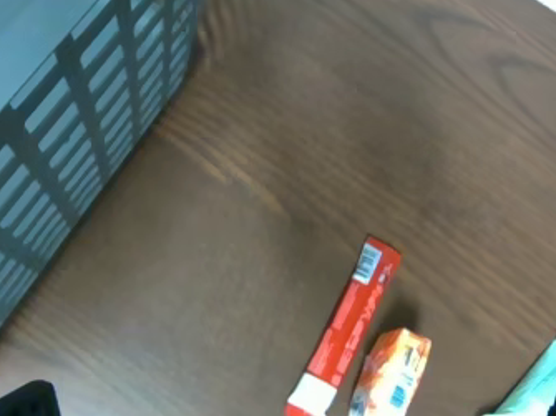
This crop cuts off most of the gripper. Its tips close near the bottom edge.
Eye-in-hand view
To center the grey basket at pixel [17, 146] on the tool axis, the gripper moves 12.2 centimetres left and 0.2 centimetres up.
